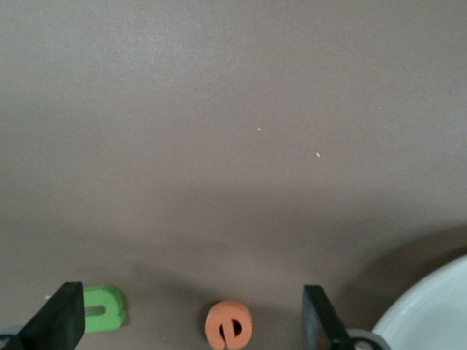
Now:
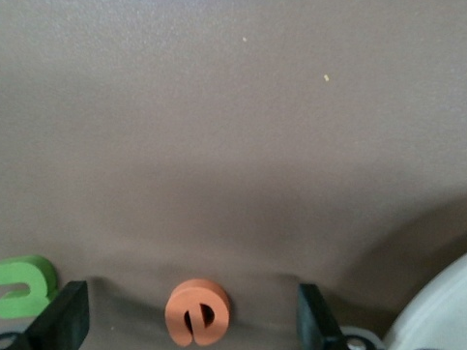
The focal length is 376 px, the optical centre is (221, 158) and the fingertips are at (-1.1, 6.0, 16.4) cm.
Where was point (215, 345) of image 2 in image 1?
out of view
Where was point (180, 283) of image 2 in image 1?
[215, 303]
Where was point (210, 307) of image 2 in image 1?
[239, 322]
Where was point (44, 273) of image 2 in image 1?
[116, 298]
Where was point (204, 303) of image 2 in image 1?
[234, 318]
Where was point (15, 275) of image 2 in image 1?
[95, 299]
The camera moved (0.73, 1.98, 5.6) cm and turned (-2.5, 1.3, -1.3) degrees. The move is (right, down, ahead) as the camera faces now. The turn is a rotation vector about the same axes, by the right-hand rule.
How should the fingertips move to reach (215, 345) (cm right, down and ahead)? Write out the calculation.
Same point in image 1: out of view, so can't triangulate
Estimated depth ≈ 15.5 cm
Right of the camera = (x - centre x) * depth / focal length = (215 - 221) * 15.5 / 376 = -0.2 cm
Down from the camera = (y - centre y) * depth / focal length = (345 - 158) * 15.5 / 376 = 7.7 cm
Offset = (right, down, depth) - fingertips = (-0.2, 7.7, 15.5) - (-1.1, 6.0, 16.4) = (0.9, 1.7, -0.9) cm
Between the fingers? maybe
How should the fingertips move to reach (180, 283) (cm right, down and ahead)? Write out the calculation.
Same point in image 1: (215, 303)
Lens distortion: small
Corrected for the turn = (215, 303) rotated by (2.5, -1.3, 1.3) degrees = (204, 284)
Disparity in x = 204 - 180 = 24 px
Pixels from centre = 204 - 221 = -17 px
Depth = (focal length * move right - pixels from centre * move ahead) / disparity = (376 * 0.73 - (-17) * 5.6) / 24 = (274.48 - (-95.2)) / 24 = 369.68 / 24 = 15.4 cm
Right of the camera = (x - centre x) * depth / focal length = (180 - 221) * 15.4 / 376 = -1.7 cm
Down from the camera = (y - centre y) * depth / focal length = (283 - 158) * 15.4 / 376 = 5.1 cm
Offset = (right, down, depth) - fingertips = (-1.7, 5.1, 15.4) - (-1.1, 6.0, 16.4) = (-0.6, -0.9, -1.0) cm
Between the fingers? yes
